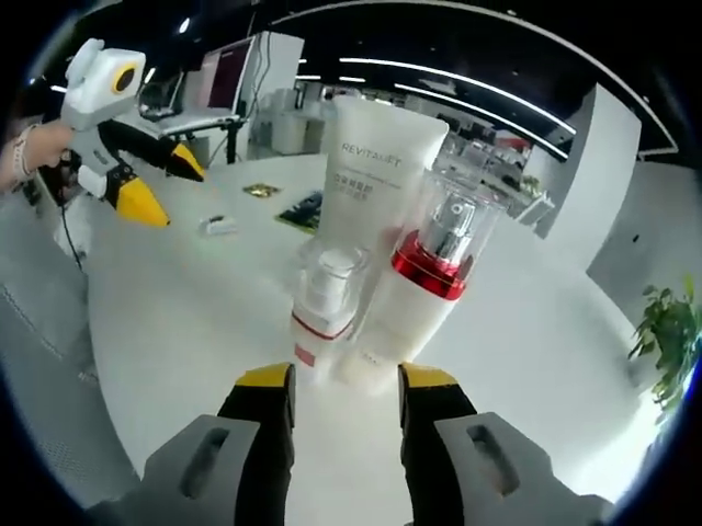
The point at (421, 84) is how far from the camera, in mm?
3803mm
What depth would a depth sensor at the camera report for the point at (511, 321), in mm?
274mm
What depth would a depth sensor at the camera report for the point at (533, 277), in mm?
409mm
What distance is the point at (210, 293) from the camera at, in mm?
212mm
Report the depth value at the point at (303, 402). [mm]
152mm
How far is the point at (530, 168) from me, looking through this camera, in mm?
3680mm
